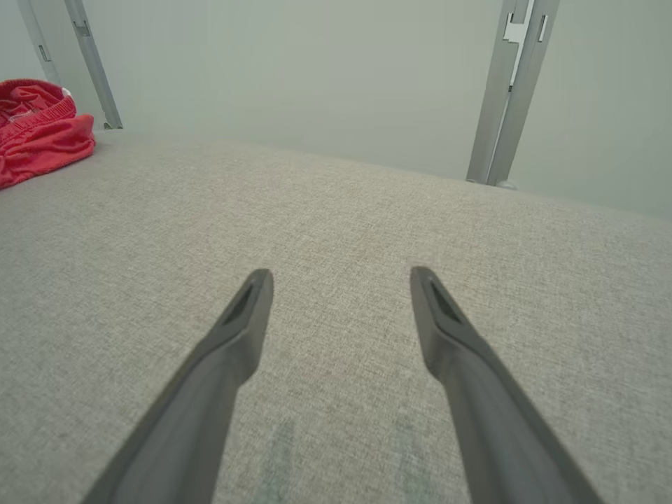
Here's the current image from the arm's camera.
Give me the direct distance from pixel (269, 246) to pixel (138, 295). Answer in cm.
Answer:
8.5
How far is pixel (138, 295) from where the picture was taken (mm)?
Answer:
202
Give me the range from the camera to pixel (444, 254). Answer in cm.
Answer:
23.0
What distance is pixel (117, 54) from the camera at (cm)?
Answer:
85.8
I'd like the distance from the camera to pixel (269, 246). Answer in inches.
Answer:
9.3
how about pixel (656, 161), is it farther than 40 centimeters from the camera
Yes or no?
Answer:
yes
